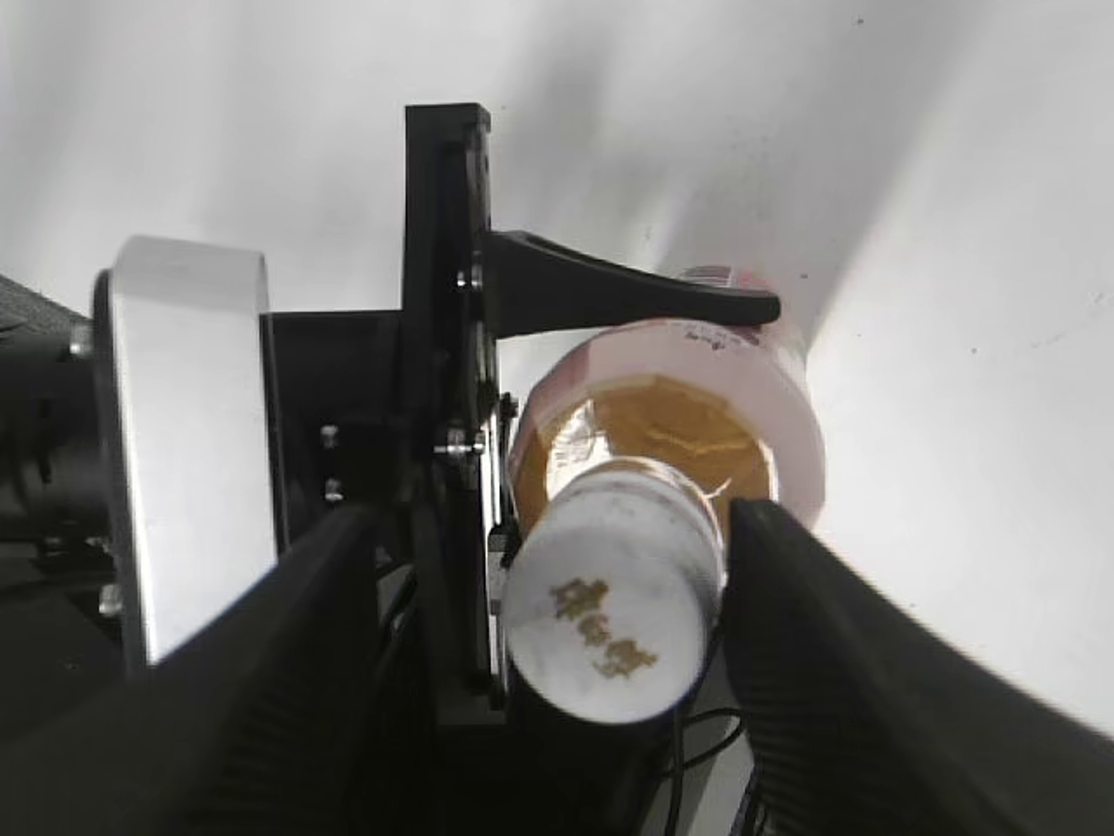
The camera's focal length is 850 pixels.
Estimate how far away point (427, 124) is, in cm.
20.4
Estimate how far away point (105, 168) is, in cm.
38.6
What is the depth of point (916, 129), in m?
0.295
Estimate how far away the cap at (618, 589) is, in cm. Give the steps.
True span ≈ 2.8 cm
Edges: (515, 562), (718, 617)
Apparent span = √((718 - 515)² + (617 - 562)²) = 210 px
Depth = focal length · true span / apparent span = 850 · 2.8 / 210 = 11.3 cm
